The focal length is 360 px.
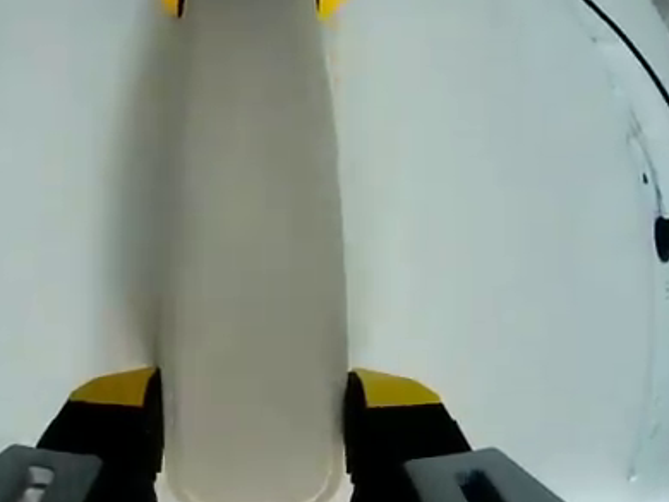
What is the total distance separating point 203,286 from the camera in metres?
0.091

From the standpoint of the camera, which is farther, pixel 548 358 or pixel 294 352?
pixel 548 358

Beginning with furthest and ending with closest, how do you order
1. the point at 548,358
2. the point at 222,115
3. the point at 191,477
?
the point at 548,358 > the point at 222,115 > the point at 191,477

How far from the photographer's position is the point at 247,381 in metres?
0.090

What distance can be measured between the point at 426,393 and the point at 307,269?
0.158 feet

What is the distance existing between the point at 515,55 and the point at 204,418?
0.249m

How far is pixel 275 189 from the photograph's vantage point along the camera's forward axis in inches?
3.97

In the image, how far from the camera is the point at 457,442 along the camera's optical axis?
2.90 inches

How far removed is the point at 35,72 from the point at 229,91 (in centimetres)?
11.3

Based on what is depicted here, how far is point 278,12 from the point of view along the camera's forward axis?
0.113 meters

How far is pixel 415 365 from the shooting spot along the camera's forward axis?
0.458 feet

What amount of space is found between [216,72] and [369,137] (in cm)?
7.1

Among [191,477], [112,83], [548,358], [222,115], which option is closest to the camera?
[191,477]

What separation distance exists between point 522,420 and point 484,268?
0.083 m

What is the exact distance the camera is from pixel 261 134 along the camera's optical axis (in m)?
0.103

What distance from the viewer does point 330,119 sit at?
112mm

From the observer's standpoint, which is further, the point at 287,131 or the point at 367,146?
the point at 367,146

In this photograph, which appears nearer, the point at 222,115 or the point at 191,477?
the point at 191,477

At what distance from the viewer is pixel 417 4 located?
173 mm

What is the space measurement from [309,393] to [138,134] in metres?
0.116

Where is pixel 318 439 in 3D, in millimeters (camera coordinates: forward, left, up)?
(91, 2, -53)

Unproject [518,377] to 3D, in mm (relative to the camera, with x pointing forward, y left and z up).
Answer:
(153, -92, -62)

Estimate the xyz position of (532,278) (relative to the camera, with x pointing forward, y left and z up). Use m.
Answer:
(0.162, -0.100, -0.016)
